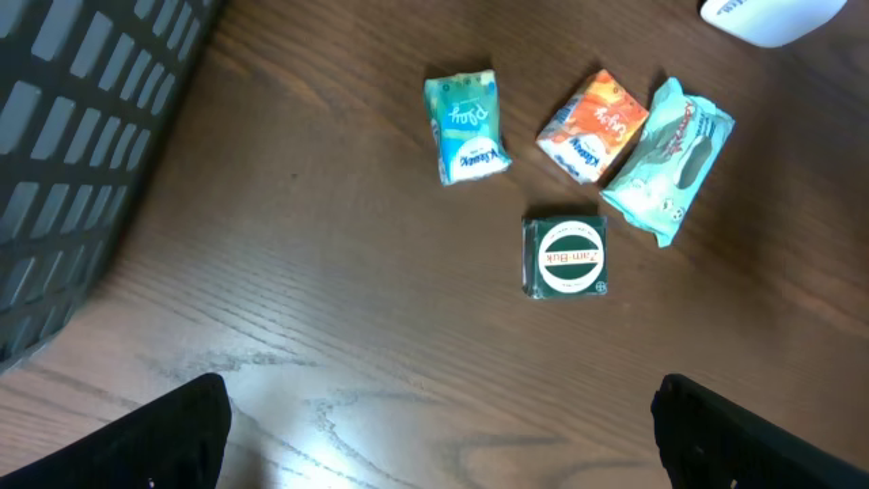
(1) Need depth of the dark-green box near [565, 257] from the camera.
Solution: 341 mm
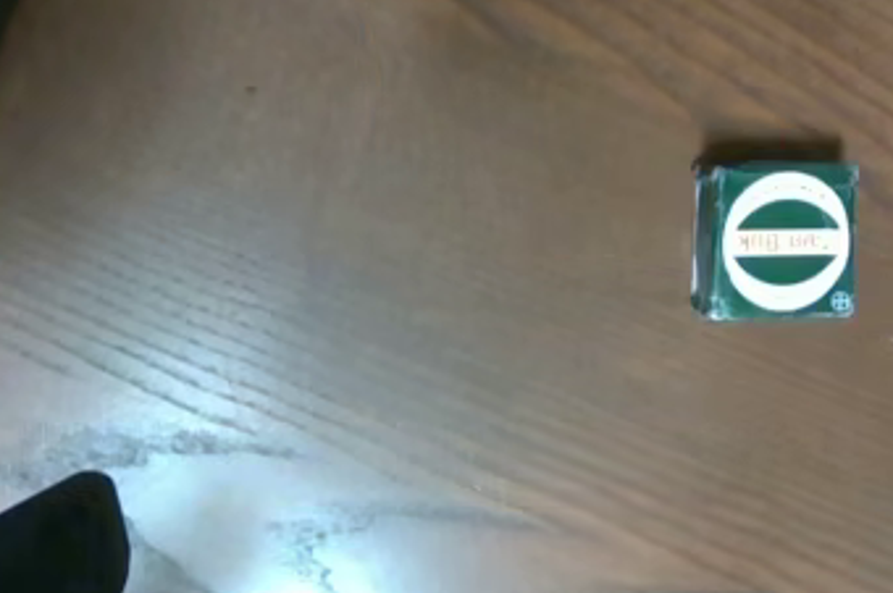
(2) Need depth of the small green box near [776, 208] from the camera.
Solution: 342 mm
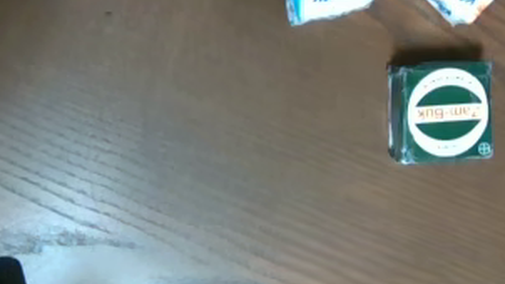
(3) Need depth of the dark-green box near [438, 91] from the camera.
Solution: 341 mm
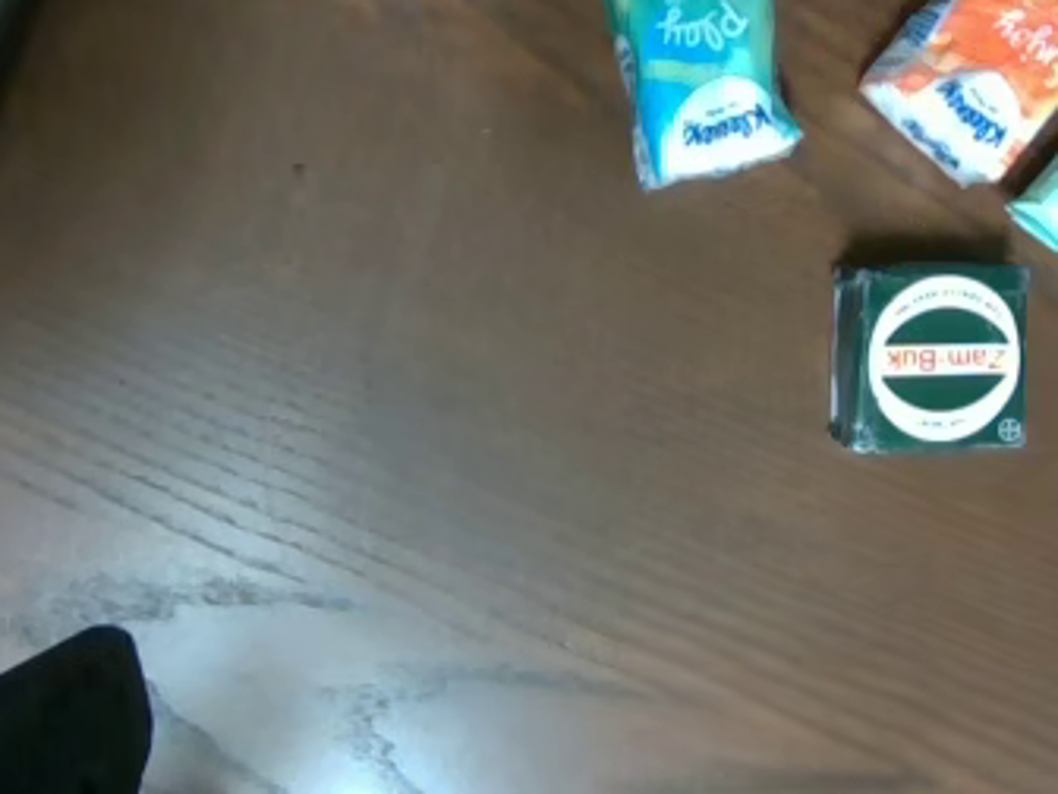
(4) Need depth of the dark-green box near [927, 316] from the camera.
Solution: 340 mm
